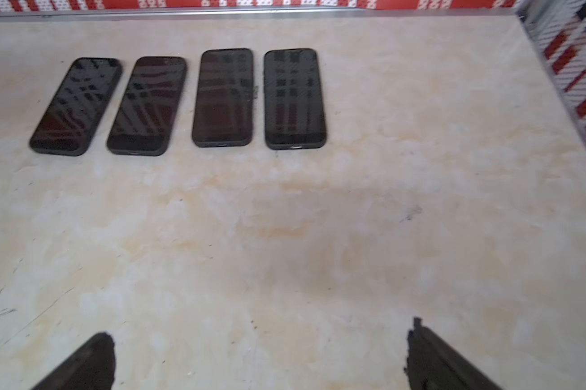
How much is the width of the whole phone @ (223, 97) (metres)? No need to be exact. 0.07 metres
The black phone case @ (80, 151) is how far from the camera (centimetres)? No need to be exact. 36 centimetres
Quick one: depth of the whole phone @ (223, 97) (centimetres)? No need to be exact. 38 centimetres
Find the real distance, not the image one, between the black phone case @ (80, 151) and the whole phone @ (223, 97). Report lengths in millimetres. 185 millimetres
